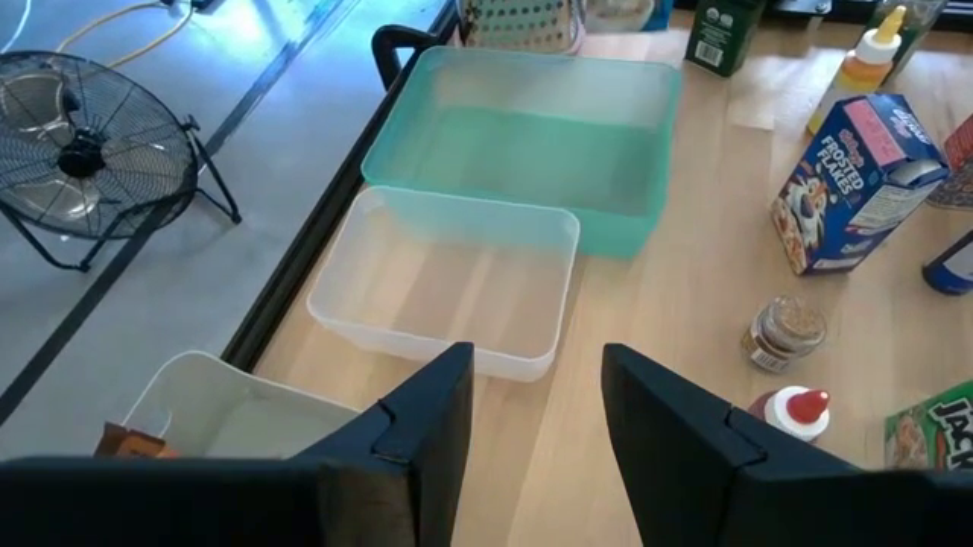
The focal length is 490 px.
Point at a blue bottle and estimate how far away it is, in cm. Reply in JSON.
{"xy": [947, 272], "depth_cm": 36.9}
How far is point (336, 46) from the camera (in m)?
2.125
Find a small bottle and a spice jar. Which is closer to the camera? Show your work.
Small bottle: at (867, 66), depth ≈ 40.4 cm
Spice jar: at (785, 333), depth ≈ 32.7 cm
Compare the depths: 32.7 < 40.4
Answer: spice jar
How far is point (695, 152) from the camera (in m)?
0.482
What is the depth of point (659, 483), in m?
0.077
